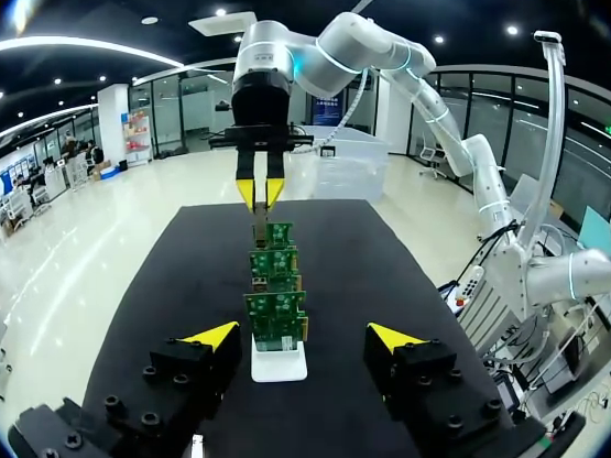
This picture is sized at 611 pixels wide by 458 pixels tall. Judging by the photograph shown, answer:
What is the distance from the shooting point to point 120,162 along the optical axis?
4311 millimetres

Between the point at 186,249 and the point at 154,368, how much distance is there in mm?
549

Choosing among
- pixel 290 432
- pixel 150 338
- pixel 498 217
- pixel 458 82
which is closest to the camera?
pixel 290 432

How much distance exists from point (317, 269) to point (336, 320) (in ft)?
0.484

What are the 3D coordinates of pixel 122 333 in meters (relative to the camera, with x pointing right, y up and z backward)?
(-0.343, -0.188, -0.299)

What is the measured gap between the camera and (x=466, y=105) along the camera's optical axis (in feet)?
10.664

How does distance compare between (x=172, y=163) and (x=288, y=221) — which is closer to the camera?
(x=288, y=221)

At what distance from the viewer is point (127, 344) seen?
282 millimetres

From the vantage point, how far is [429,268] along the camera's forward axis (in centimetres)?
178.5

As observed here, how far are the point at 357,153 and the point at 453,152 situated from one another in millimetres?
1896

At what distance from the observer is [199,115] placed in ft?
15.607

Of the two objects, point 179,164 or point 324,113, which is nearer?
point 179,164

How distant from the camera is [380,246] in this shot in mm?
591

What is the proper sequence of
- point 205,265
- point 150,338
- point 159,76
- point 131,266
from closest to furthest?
point 150,338
point 205,265
point 131,266
point 159,76

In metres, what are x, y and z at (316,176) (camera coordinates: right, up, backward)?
(0.118, 0.570, -2.483)

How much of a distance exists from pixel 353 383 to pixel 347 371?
0.074 ft

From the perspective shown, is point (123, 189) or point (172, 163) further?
point (172, 163)

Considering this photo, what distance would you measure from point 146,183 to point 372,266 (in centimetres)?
436.0

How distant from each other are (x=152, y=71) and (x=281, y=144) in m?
6.625

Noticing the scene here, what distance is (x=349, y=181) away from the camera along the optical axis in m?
2.574

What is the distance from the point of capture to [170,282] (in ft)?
1.425

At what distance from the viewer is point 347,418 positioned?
0.223 metres

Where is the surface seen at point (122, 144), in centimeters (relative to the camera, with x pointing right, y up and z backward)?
(-463.2, 220.8, -424.0)
